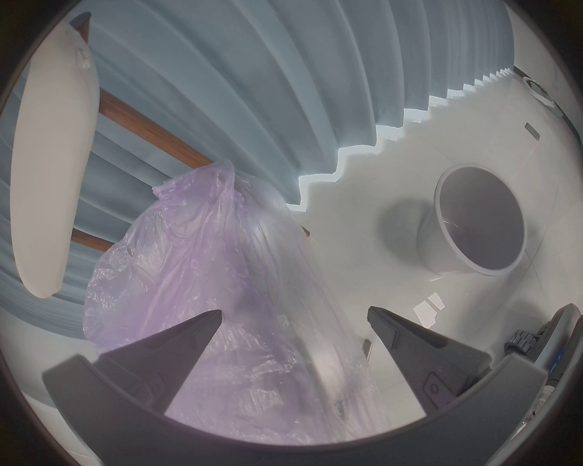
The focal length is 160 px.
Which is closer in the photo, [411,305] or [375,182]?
[411,305]

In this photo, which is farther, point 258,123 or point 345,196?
point 345,196

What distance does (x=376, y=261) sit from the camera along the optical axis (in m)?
0.451

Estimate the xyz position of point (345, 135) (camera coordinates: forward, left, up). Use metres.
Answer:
(0.536, -0.209, 0.384)

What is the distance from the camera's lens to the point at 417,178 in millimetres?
451

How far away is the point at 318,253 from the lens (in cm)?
54.8

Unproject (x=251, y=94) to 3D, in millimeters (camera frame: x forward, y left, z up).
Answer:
(316, 103, 356)

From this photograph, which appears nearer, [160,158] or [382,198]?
[160,158]

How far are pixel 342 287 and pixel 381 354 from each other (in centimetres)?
24.4

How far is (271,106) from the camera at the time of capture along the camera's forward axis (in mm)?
357

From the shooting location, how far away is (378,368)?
336 mm

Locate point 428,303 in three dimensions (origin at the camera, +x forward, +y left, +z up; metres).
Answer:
(0.336, -0.390, -0.201)

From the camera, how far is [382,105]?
0.435m

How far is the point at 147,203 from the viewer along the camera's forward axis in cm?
31.3

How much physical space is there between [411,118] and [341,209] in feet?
1.888

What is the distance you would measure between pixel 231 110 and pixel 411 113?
0.770m

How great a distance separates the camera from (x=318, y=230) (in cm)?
57.6

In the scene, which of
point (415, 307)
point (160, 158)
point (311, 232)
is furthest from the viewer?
point (311, 232)

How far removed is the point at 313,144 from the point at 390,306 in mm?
560

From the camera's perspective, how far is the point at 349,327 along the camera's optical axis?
1.383 ft

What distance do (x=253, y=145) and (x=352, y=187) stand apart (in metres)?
0.386

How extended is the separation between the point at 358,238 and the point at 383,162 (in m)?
0.328

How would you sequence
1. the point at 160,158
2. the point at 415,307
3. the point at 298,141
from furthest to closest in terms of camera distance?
the point at 298,141
the point at 415,307
the point at 160,158
